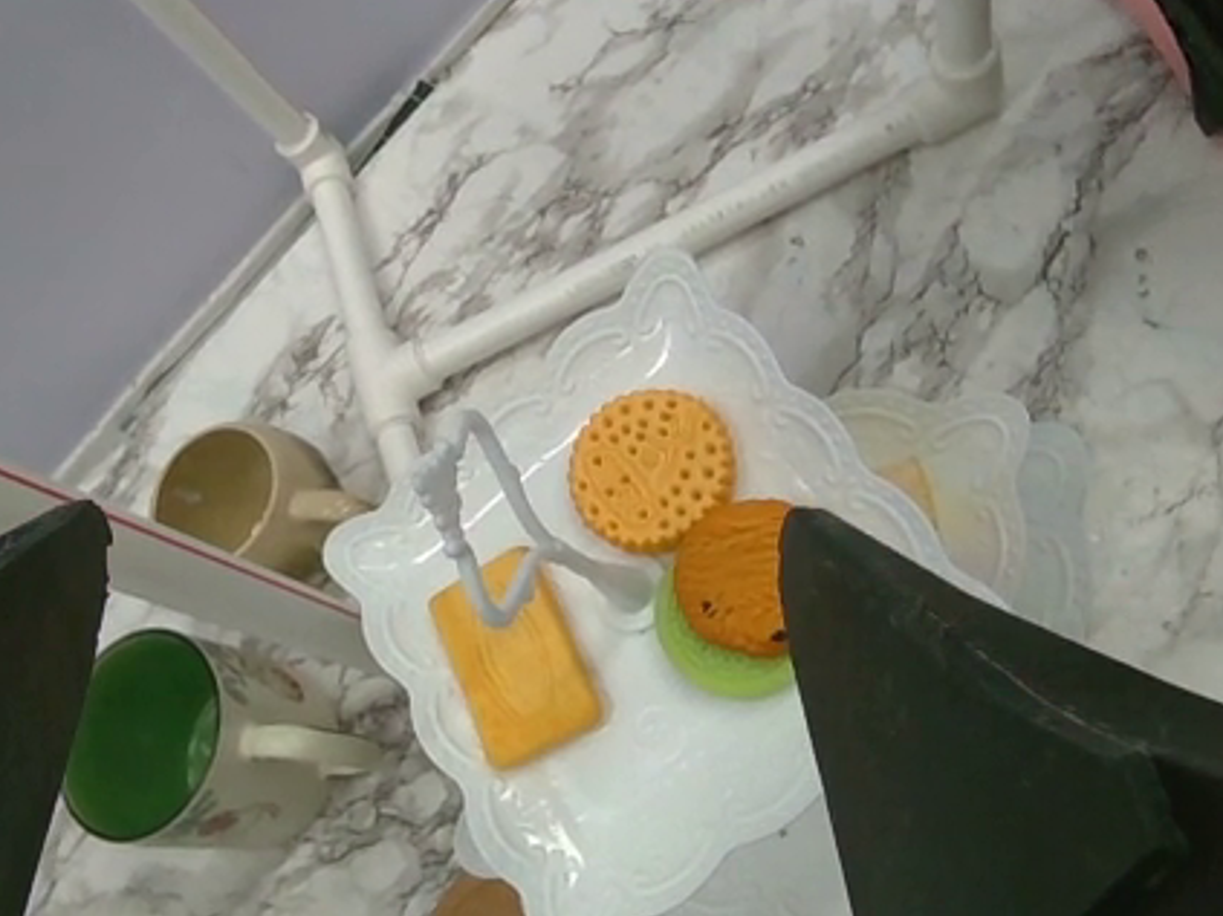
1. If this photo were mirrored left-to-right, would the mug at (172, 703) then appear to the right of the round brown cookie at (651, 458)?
yes
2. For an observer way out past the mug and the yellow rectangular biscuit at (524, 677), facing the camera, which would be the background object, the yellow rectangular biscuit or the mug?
the yellow rectangular biscuit
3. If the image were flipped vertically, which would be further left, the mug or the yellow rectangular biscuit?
the mug
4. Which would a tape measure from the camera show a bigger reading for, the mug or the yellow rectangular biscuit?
the mug
